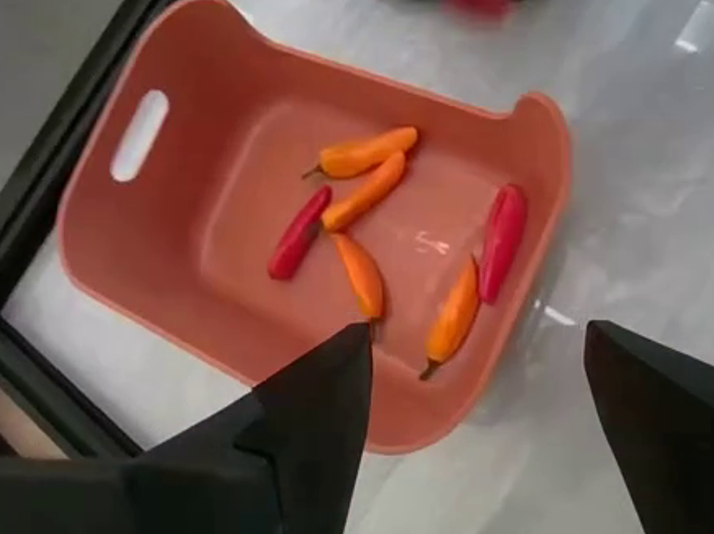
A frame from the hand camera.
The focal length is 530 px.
Is the orange bin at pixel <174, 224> right of the gripper or left of it?
Answer: left
Depth to the orange bin, please. Use mm.
Answer: 287
Measured only along the gripper's pointing direction, how far away from the fingertips is the small red pepper at pixel <304, 226>? Use mm.
Answer: 173
